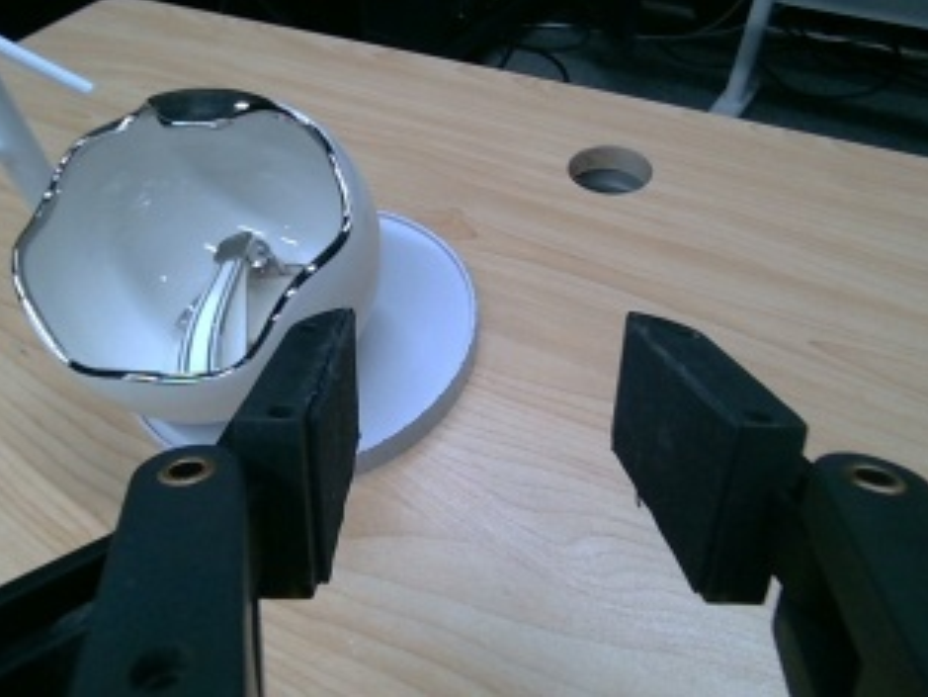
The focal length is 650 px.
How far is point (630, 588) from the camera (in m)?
0.229
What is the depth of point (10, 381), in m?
0.315
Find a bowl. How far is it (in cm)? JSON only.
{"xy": [197, 238], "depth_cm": 29.7}
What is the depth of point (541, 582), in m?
0.233
